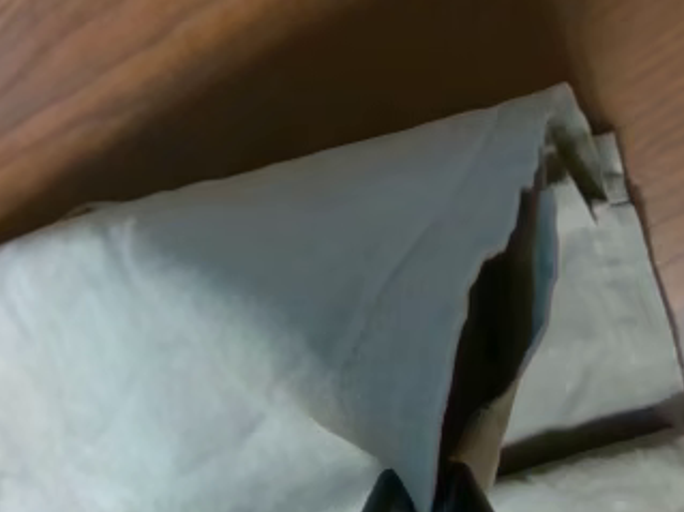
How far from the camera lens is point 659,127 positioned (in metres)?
0.233

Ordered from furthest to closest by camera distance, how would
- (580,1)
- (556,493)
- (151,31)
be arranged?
(151,31)
(556,493)
(580,1)

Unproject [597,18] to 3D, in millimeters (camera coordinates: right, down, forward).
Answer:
(90, -84, 237)

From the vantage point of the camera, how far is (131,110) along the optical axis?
34.2cm

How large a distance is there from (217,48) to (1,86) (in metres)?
0.137

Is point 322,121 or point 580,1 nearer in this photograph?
point 580,1

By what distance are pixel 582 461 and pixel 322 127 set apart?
171 mm

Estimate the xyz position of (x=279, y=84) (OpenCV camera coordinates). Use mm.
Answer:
(-25, -73, 302)

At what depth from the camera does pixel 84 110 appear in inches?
14.00

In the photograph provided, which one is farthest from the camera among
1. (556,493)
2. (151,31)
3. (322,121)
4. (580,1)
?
(151,31)

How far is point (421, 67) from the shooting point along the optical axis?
0.270m

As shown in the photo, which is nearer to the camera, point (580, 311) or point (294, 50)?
point (580, 311)

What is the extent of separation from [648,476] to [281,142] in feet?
0.660

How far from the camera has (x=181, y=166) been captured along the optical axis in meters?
0.334

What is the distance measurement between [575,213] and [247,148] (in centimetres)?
14.8

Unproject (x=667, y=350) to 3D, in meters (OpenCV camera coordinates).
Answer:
(0.120, 0.035, 0.243)

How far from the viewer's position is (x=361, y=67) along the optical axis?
0.282 m

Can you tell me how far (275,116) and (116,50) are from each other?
91 millimetres

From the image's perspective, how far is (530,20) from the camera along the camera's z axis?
248 millimetres

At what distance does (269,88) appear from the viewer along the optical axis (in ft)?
0.999

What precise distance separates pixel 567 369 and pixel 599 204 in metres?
0.064

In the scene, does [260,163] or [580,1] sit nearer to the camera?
[580,1]

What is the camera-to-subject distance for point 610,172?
24.2 cm
